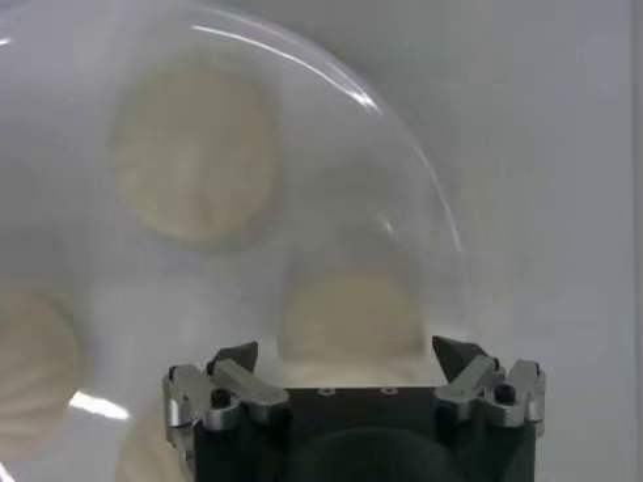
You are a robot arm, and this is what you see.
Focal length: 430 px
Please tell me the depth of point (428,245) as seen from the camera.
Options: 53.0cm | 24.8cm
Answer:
24.8cm
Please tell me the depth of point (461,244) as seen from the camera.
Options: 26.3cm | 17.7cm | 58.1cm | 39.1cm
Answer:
26.3cm
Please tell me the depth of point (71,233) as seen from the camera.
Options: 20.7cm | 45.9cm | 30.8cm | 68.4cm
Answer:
20.7cm
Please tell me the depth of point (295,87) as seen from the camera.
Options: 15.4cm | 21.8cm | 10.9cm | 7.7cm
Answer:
21.8cm
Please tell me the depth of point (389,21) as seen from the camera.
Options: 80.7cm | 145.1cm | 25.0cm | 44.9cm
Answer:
25.0cm
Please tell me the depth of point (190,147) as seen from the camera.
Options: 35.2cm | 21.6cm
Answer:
21.6cm
